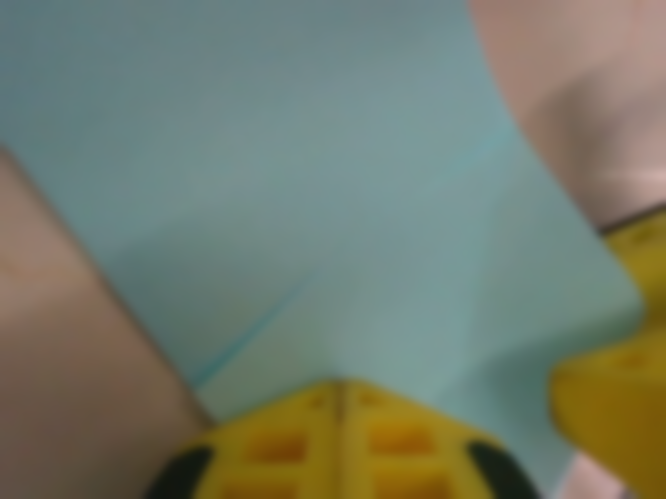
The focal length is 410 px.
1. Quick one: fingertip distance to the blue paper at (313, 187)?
4.9 centimetres
